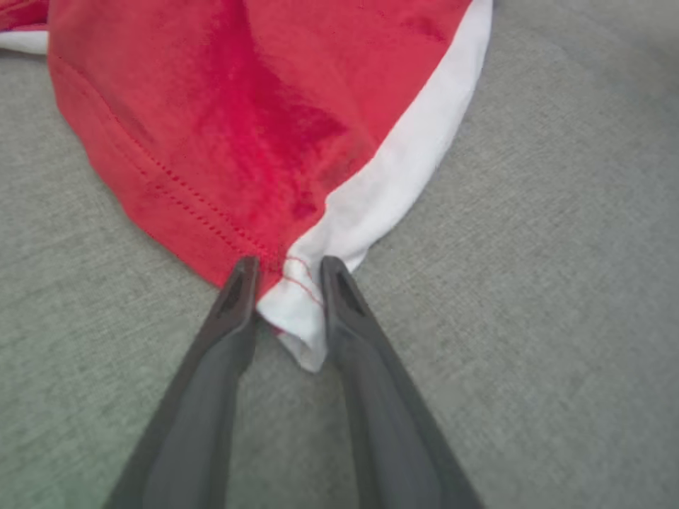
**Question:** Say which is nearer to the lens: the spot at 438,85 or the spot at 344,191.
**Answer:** spot at 344,191

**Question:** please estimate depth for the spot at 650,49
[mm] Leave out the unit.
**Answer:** 214

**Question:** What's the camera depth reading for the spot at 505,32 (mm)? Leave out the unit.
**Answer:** 189

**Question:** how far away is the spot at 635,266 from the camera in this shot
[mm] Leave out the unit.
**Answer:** 128

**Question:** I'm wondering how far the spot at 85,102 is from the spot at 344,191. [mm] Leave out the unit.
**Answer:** 91

